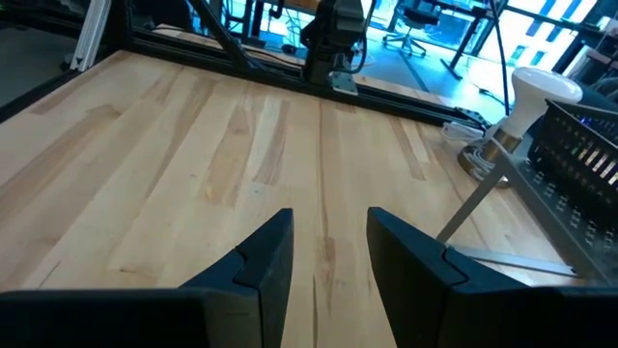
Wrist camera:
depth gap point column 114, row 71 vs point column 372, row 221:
41 centimetres
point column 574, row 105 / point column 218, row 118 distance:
42 centimetres
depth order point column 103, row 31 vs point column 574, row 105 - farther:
point column 103, row 31
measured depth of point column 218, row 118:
47 centimetres
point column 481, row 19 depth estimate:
349 centimetres
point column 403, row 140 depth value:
56 centimetres
